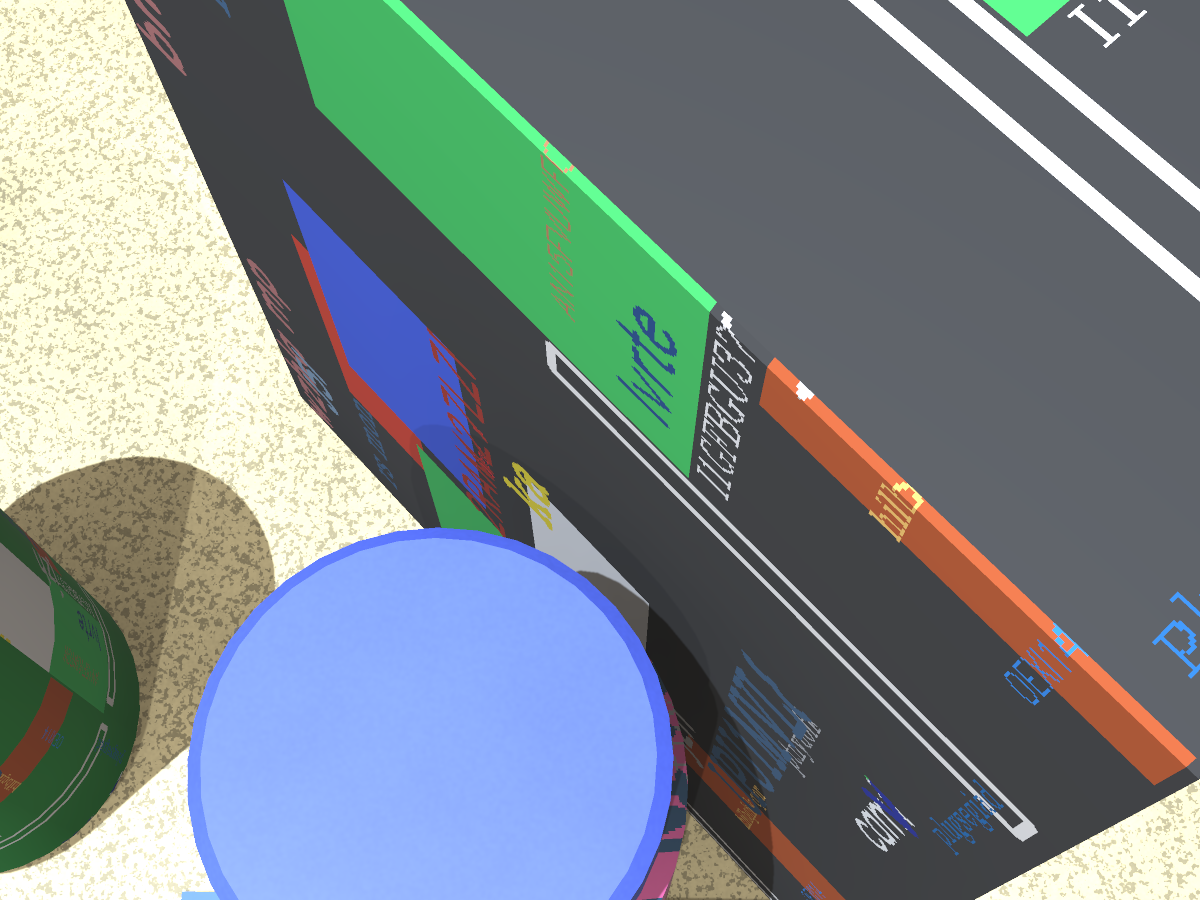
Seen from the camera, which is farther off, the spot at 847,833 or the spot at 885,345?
The spot at 847,833
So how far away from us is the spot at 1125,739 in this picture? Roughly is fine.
Roughly 13 cm
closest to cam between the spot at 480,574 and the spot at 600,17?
The spot at 600,17
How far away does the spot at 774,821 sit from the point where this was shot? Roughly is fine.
Roughly 28 cm
